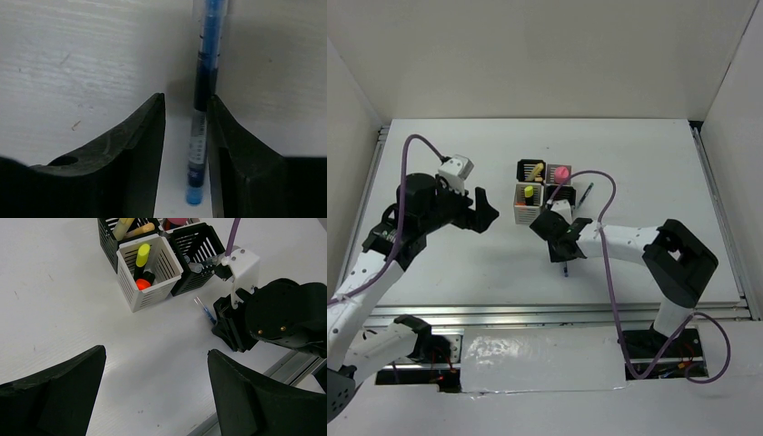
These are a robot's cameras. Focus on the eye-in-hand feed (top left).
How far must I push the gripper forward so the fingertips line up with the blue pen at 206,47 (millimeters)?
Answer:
18 millimeters
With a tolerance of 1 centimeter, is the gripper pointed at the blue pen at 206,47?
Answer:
No
